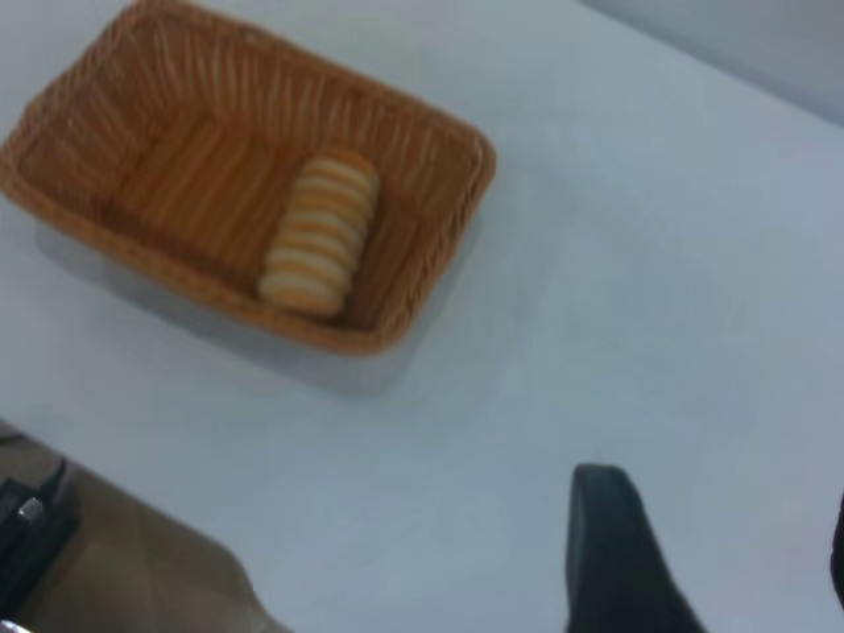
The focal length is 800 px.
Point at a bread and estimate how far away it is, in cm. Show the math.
Location: (314, 251)
Edges: (282, 219), (363, 245)
Size in the image = √((363 − 282)² + (245 − 219)²) = 85 px
True size ≈ 5.9 cm
Depth = focal length × true size / size in the image = 800 × 5.9 / 85 = 55.5 cm
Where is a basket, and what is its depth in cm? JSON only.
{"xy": [162, 150], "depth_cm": 62.6}
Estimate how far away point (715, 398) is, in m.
0.602
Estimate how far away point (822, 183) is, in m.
0.686
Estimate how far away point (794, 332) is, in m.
0.629
